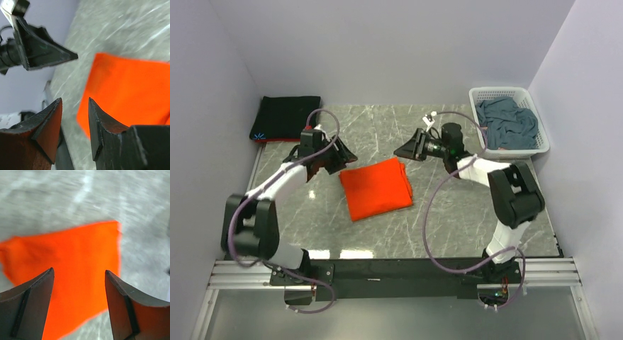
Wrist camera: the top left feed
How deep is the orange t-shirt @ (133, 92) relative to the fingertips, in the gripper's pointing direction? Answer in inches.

2.8in

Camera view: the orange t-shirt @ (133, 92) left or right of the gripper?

right

